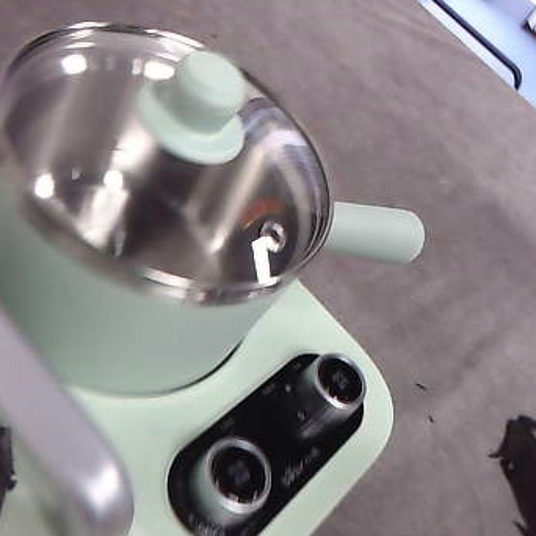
- Move the jaws to point at the lid: how far each way? I need it in cm.
- 4.9 cm to the left and 1.3 cm up.
- How far is the knob @ <232, 475> from my fingertips? I need it in cm.
- The gap is 20.3 cm.
- Question for the scene: gripper goes 10 cm ahead in its facing direction — is the lid still beyond it?
- Yes.
